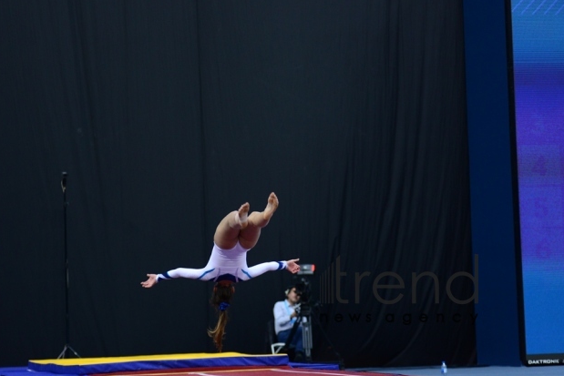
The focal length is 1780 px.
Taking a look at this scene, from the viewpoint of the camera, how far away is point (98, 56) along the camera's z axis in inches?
703

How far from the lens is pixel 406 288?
64.6 ft

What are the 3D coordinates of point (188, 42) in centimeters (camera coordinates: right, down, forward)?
(-98, -152, 1855)

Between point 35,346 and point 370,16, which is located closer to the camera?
point 35,346

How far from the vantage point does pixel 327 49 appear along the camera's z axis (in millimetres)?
19615

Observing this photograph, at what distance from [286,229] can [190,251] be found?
1.25 metres

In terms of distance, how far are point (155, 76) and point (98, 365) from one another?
618 centimetres

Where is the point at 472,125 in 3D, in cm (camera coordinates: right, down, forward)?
(214, -71, 1998)

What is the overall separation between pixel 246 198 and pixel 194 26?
6.22ft

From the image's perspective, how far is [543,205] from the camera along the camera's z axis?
709 inches

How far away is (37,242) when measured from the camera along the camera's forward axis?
56.0 ft

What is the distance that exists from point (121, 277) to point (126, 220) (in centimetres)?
58

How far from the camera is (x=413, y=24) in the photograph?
795 inches

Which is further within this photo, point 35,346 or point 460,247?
point 460,247

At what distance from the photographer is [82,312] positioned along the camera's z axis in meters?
17.3

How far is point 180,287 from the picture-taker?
59.4 ft

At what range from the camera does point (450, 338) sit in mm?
19896

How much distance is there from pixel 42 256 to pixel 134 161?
156cm

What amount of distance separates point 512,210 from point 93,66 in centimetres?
447

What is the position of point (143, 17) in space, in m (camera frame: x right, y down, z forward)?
(-1.42, -1.75, 18.23)
